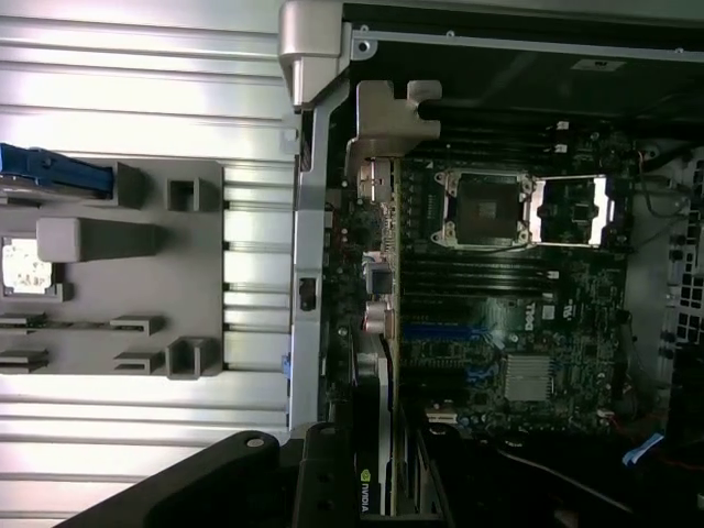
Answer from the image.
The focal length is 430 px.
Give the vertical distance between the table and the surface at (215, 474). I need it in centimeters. About 33.2cm
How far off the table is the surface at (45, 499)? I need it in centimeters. About 0.0cm
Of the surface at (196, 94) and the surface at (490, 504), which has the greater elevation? The surface at (490, 504)
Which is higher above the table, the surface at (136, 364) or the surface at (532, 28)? The surface at (532, 28)
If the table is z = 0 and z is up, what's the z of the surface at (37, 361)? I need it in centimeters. About 1.8cm
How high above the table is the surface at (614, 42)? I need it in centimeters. About 15.3cm
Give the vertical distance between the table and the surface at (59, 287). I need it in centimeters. About 1.9cm
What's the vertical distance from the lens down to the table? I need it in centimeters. About 41.6cm
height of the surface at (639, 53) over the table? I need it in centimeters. About 15.1cm
